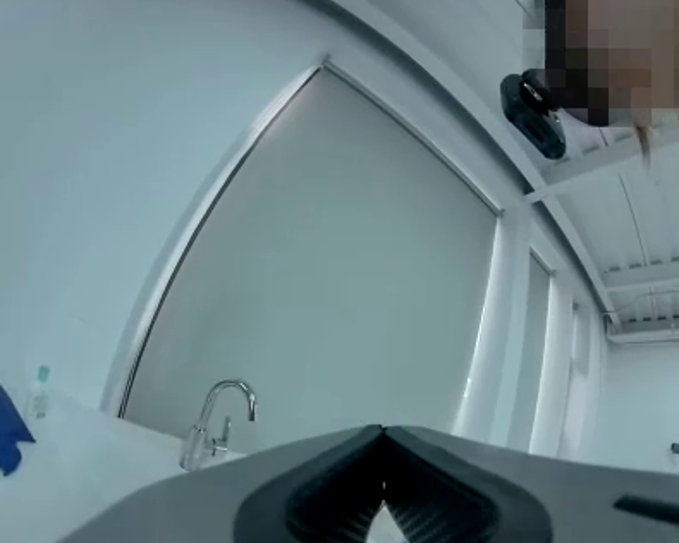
Input: Camera distance of the point at x=387, y=133? A rough figure will do.
Output: Around 5 feet.
Input: hey which is further back, the point at x=291, y=432 or the point at x=566, y=414
Output: The point at x=566, y=414.
Input: Okay, how far behind the point at x=544, y=177 does the point at x=599, y=430 sit? A rough figure will do.
Output: Around 1 foot.
Input: I'd like the distance from the camera to the point at x=423, y=366. A rough figure will do.
Output: Around 4 feet.
Input: Depth of the point at x=361, y=64 from the viewer? A rough figure will do.
Output: Around 4 feet.
Input: distance the point at x=291, y=432 and the point at x=599, y=430
A rough figure will do.
Output: Around 12 feet.
